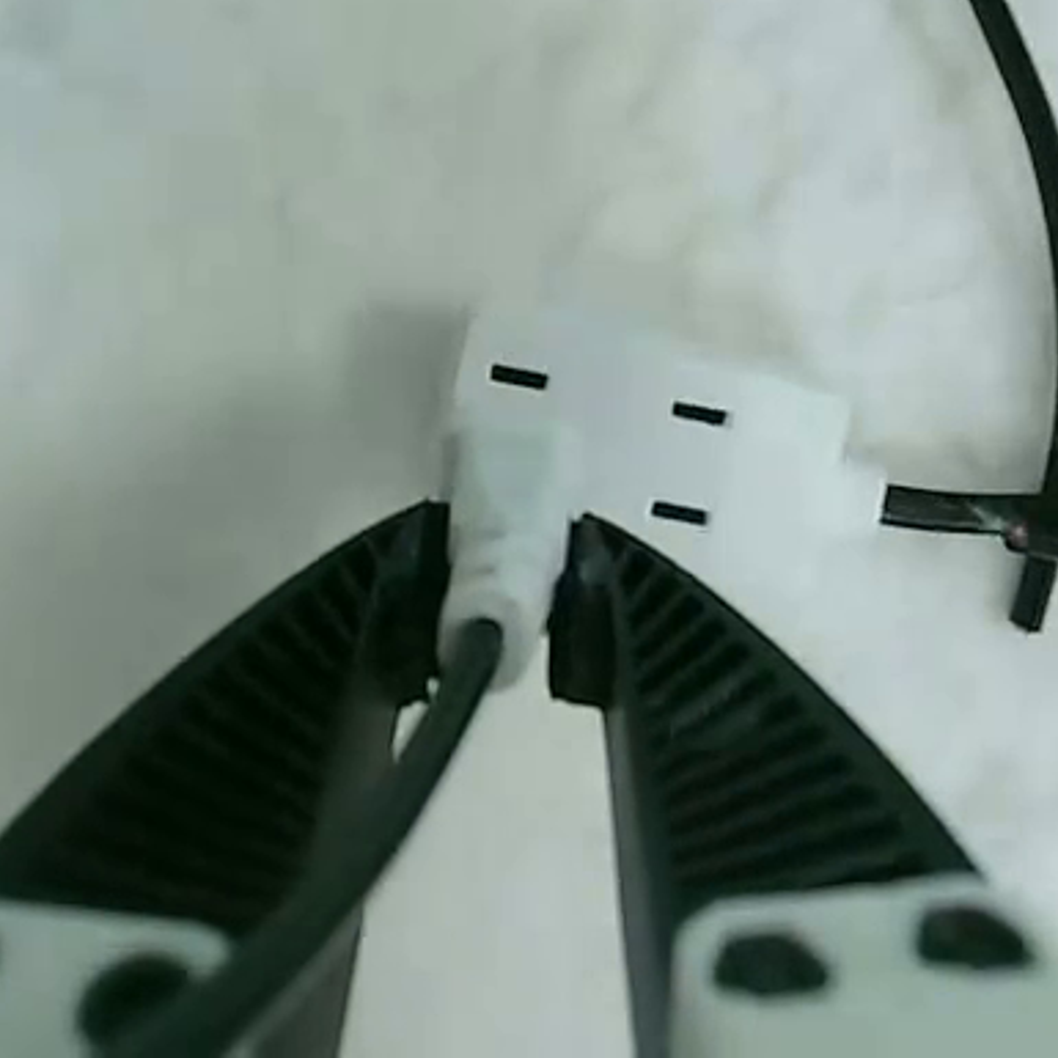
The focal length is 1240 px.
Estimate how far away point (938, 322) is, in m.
0.17
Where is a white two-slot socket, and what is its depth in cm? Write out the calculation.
Pixel: (713, 454)
Edges: (461, 373), (872, 528)
Size in the image = √((872 − 461)² + (528 − 373)²) = 439 px
Real size ≈ 5.7 cm
Depth = focal length × real size ÷ size in the image = 1240 × 5.7 ÷ 439 = 16.1 cm
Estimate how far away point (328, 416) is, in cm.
16.5
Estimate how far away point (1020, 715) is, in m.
0.16
